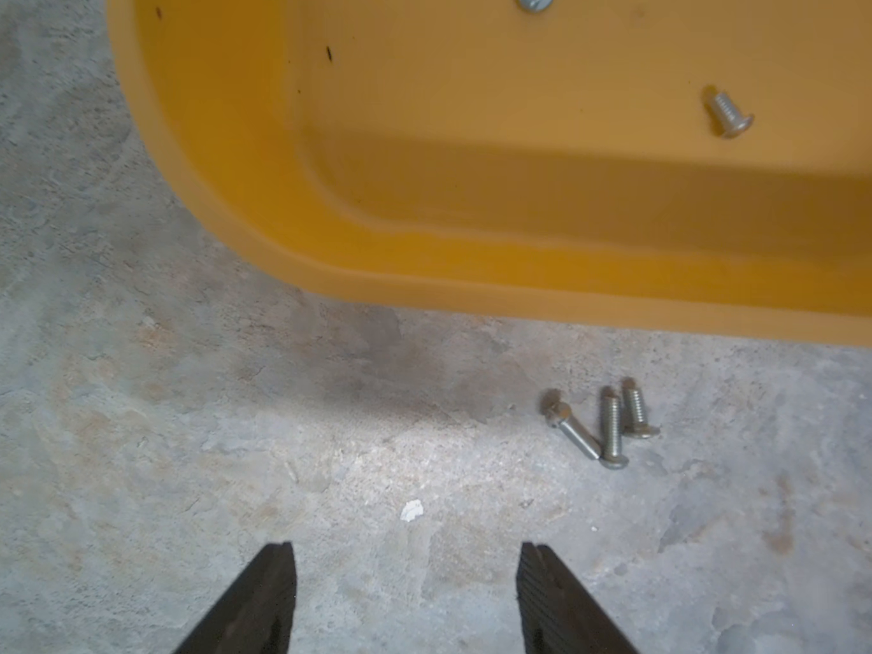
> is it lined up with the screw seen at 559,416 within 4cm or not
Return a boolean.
false
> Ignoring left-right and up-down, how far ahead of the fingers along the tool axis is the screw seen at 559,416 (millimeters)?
I'd say 53mm.
